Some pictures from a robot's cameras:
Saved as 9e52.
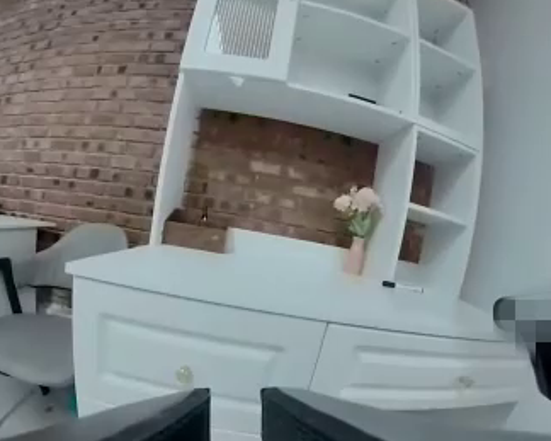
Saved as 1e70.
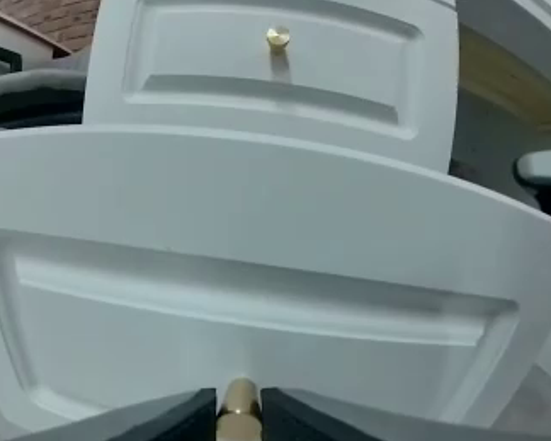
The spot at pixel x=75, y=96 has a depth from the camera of 35.0 cm.
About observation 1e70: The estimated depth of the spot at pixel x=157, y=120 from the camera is 22.7 cm.
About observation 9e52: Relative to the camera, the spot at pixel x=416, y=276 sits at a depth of 97.1 cm.
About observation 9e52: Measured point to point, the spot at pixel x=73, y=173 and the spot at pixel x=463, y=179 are 153.2 cm apart.
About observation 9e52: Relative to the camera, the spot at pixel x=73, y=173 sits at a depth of 91.7 cm.
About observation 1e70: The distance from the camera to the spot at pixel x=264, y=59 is 22.7 cm.
